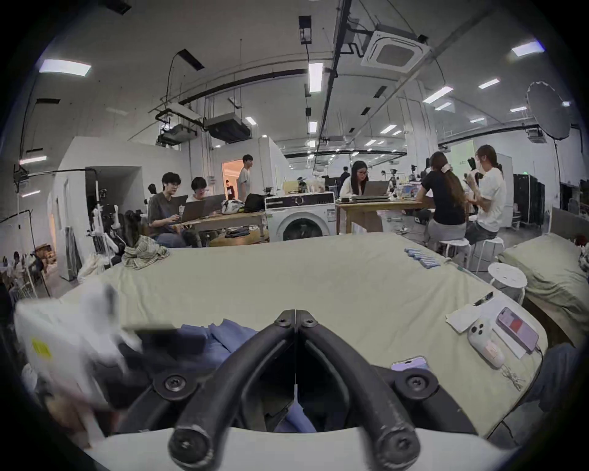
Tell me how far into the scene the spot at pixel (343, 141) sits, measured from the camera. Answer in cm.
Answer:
746.3 centimetres
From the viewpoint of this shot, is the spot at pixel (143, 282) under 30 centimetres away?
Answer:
No
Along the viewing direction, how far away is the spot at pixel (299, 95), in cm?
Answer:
574.3 centimetres
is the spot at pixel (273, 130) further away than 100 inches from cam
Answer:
Yes
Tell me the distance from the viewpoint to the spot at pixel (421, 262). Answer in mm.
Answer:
573 millimetres
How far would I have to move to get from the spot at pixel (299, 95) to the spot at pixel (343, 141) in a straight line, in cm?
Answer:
303.9 centimetres
